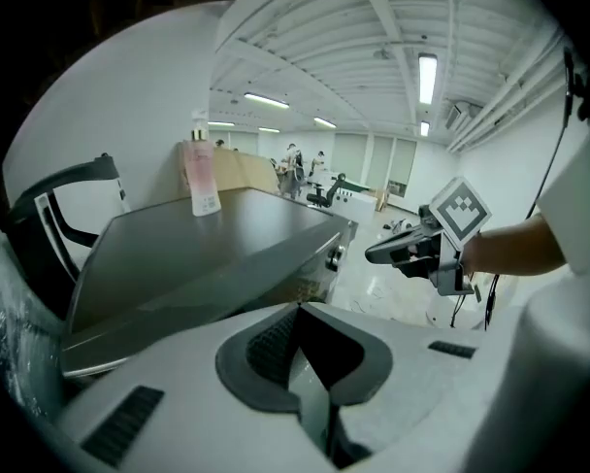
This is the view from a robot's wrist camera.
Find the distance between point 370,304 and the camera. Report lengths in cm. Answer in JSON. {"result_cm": 141.7}
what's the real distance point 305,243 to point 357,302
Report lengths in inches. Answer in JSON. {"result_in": 60.2}
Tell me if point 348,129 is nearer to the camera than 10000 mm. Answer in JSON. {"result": true}
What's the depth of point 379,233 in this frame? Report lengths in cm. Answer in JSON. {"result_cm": 293.2}
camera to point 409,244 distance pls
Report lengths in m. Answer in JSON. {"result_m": 0.176}
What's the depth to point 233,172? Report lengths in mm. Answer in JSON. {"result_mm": 674}
